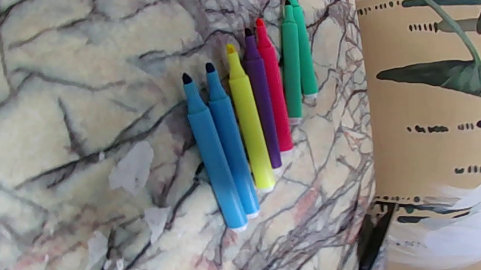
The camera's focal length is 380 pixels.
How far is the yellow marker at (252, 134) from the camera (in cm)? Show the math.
Real size ≈ 11.9 cm
Edge pixels: (228, 44), (267, 190)
Size in pixels = √((267 − 228)² + (190 − 44)²) = 151 px
Distance = focal length × real size ÷ size in pixels = 380 × 11.9 ÷ 151 = 29.9 cm
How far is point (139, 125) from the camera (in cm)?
20.9
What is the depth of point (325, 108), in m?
0.458
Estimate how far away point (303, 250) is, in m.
0.408
